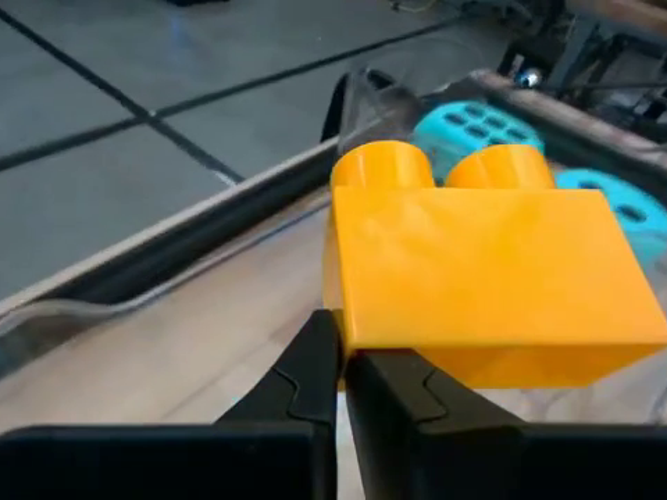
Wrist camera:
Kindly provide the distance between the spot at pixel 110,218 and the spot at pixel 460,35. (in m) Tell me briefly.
Between the spot at pixel 110,218 and the spot at pixel 460,35, the distance is 3.466 m.
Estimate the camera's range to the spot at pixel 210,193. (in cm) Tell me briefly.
The range from the camera to the spot at pixel 210,193 is 171.4 cm.
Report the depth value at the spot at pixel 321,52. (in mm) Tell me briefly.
Relative to the camera, the spot at pixel 321,52 sits at a depth of 3010 mm.
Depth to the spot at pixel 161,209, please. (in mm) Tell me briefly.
From the lens, the spot at pixel 161,209 is about 1603 mm away.
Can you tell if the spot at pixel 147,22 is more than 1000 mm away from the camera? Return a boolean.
true
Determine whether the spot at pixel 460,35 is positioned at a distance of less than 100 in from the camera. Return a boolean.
false
